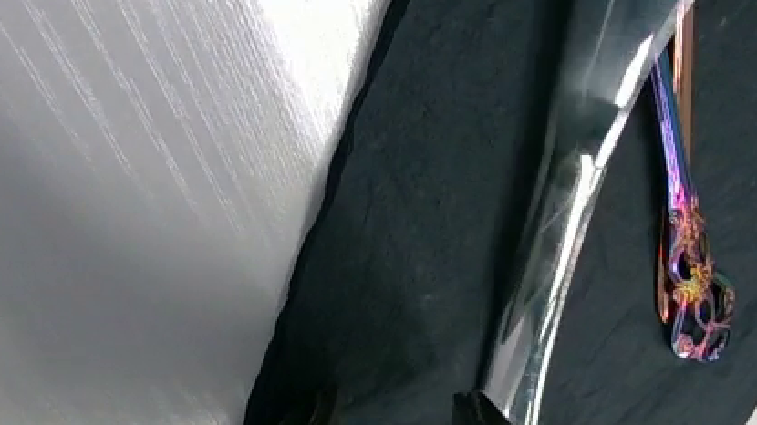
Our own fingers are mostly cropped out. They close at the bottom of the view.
Query: what's the side-to-side gap from the fingers to the knife at x=579, y=152
A rough figure will do.
Result: Right 36 mm.
Query: How far must the end effector move forward until its tips are level with the knife at x=579, y=152? A rough figure will do.
Result: 30 mm.
